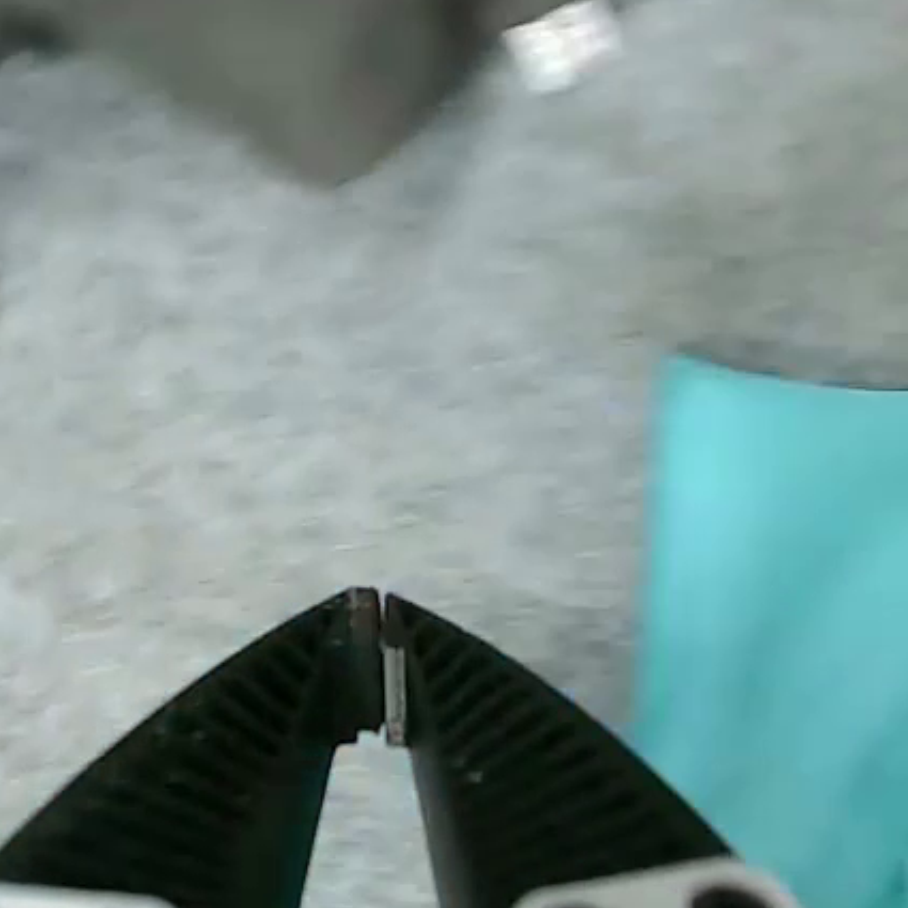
- Depth to the white tag near (569, 41), please. Spell it out.
- seventeen centimetres
- How long is the white tag near (569, 41)? Spell it out.
- two centimetres
